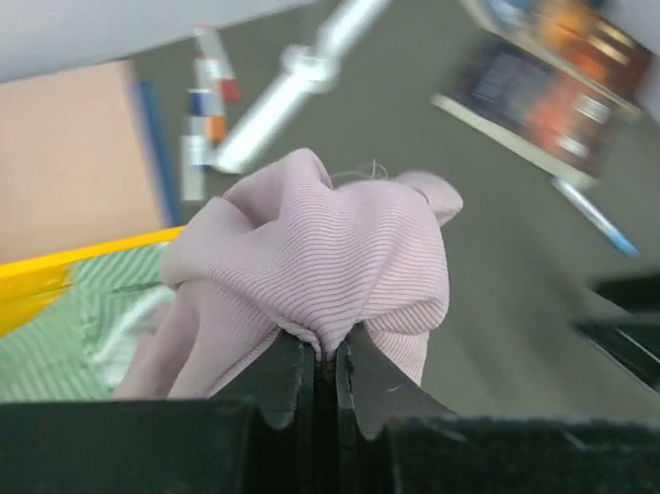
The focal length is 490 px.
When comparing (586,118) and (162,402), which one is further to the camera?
(586,118)

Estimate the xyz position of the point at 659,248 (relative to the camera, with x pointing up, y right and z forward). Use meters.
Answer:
(-0.002, 0.409, 0.606)

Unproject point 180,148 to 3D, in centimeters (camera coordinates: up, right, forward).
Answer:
(11.8, -17.8, 58.1)

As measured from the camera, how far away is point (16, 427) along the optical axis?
1.31 inches

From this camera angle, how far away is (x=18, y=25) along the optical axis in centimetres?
52.4

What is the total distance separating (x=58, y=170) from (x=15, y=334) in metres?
0.177

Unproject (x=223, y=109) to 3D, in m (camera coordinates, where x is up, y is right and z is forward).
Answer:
(0.171, -0.133, 0.607)

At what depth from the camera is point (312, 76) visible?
0.611m

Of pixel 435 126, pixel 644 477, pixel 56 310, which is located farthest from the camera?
pixel 435 126

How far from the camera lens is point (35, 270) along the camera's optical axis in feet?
1.464

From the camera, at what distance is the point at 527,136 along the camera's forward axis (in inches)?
24.30

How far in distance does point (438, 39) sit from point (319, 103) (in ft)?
0.684

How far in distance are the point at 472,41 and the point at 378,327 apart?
679mm

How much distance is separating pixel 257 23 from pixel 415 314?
0.637 m

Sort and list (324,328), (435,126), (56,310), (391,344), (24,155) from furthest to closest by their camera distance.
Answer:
1. (435,126)
2. (24,155)
3. (56,310)
4. (391,344)
5. (324,328)

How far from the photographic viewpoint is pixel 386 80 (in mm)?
654

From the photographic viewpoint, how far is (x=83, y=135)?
1.753 feet

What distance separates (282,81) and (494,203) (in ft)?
1.013

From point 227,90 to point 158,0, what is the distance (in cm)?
12.8

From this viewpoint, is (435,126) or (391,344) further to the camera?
(435,126)

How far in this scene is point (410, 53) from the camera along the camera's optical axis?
2.219ft

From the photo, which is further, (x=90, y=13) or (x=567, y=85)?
(x=567, y=85)

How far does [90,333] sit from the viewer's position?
17.72 inches
